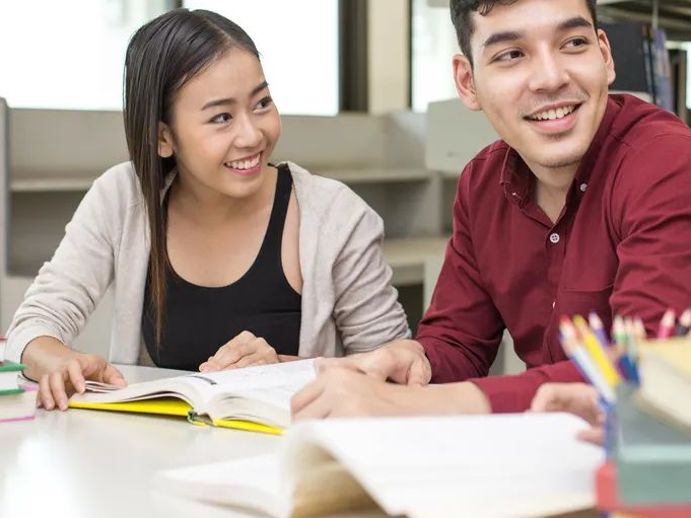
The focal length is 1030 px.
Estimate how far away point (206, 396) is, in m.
1.12
